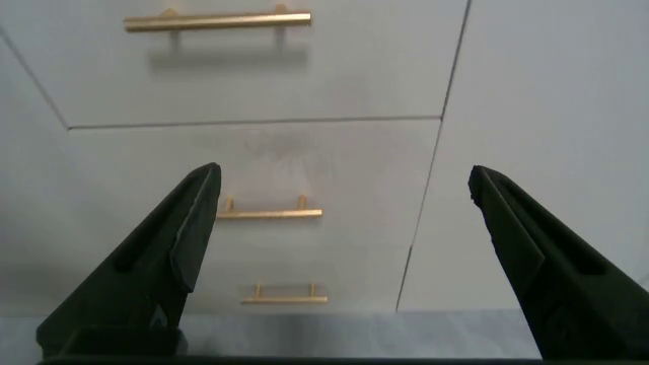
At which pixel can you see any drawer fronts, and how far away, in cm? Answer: (254, 161), 38 centimetres
